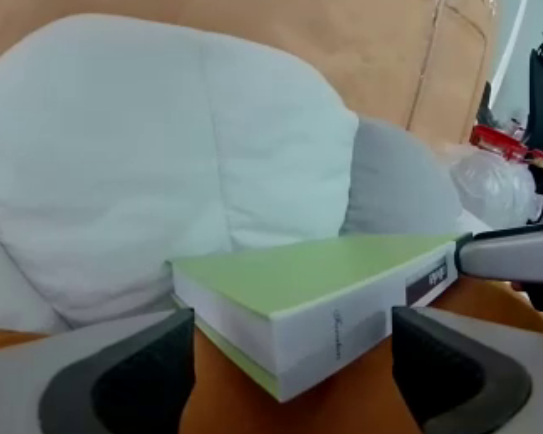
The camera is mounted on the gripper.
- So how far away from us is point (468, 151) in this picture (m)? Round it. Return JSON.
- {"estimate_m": 0.45}
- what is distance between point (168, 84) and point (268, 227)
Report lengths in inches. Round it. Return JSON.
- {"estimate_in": 7}
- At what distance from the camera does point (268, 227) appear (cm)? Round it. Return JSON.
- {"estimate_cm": 27}
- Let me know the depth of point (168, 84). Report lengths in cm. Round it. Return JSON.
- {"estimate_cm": 21}
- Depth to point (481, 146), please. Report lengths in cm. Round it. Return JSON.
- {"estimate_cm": 43}
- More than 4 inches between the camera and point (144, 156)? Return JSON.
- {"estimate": true}
